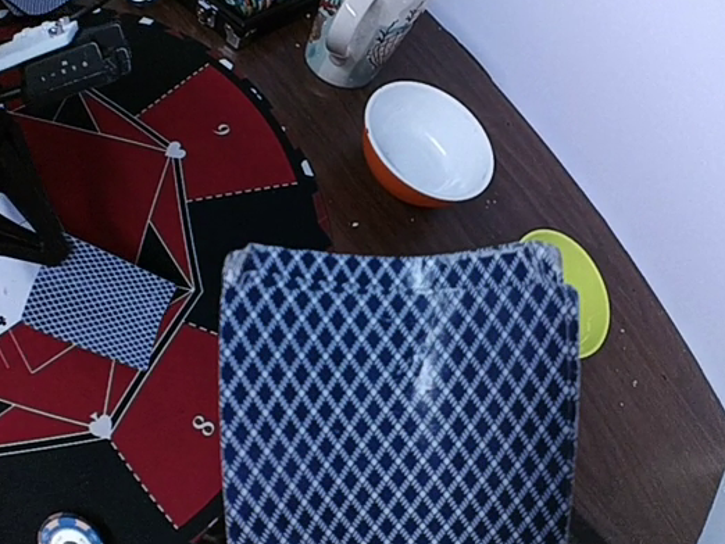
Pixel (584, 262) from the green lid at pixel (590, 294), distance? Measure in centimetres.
3.0 cm

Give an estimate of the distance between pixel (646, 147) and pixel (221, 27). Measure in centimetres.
45.1 cm

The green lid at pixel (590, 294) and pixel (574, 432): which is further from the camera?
the green lid at pixel (590, 294)

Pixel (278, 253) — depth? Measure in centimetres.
7.4 cm

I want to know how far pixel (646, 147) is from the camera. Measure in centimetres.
43.3 cm

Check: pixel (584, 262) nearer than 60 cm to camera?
yes

